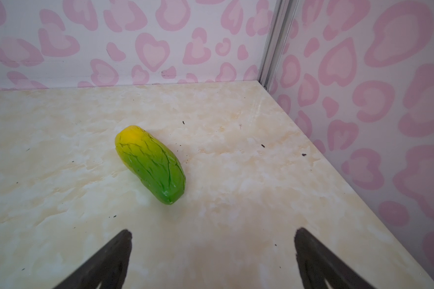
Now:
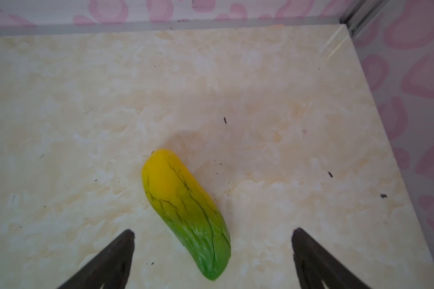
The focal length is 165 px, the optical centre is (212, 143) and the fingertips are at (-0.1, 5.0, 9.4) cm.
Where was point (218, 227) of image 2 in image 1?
[173, 158]
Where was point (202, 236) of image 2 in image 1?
[160, 163]
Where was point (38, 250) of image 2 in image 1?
out of view
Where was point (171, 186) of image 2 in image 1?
[138, 135]
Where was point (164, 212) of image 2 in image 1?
[131, 151]
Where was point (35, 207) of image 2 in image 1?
[7, 183]
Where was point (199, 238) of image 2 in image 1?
[157, 164]
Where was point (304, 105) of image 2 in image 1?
[237, 113]
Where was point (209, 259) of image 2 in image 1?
[166, 177]
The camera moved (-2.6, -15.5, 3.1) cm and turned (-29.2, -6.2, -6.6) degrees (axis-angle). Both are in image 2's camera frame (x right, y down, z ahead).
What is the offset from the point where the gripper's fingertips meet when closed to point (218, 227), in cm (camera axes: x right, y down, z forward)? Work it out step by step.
Match in image 1: (173, 158)
Lens distortion: small
Without the rotation = (173, 158) rotated by (29.2, 6.2, 6.6) degrees = (193, 66)
Shift in y = 66 - 227 = -161 px
Pixels from centre = 66 - 143 = -77 px
Depth = (focal length × move down - pixels from centre × move ahead) / shift = (165 × (-15.5) - (-77) × 3.1) / (-161) = (-2557.5 - (-238.7)) / (-161) = -2318.8 / (-161) = 14.4 cm
Right of the camera ≈ 0.6 cm
Down from the camera ≈ 6.8 cm
Offset = (right, down, depth) - fingertips = (0.6, 6.8, 14.4) - (-0.1, 5.0, 9.4) = (0.7, 1.8, 5.0) cm
Is that point where the fingertips would close? no
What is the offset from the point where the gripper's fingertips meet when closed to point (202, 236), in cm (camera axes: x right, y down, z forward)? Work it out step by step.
Match in image 1: (160, 163)
Lens distortion: small
Without the rotation = (160, 163) rotated by (29.2, 6.2, 6.6) degrees = (179, 70)
Shift in y = 70 - 236 = -166 px
Pixels from centre = 70 - 143 = -73 px
Depth = (focal length × move down - pixels from centre × move ahead) / shift = (165 × (-15.5) - (-73) × 3.1) / (-166) = (-2557.5 - (-226.3)) / (-166) = -2331.2 / (-166) = 14.0 cm
Right of the camera ≈ -0.8 cm
Down from the camera ≈ 7.4 cm
Offset = (right, down, depth) - fingertips = (-0.8, 7.4, 14.0) - (-0.1, 5.0, 9.4) = (-0.7, 2.4, 4.6) cm
Is that point where the fingertips would close? no
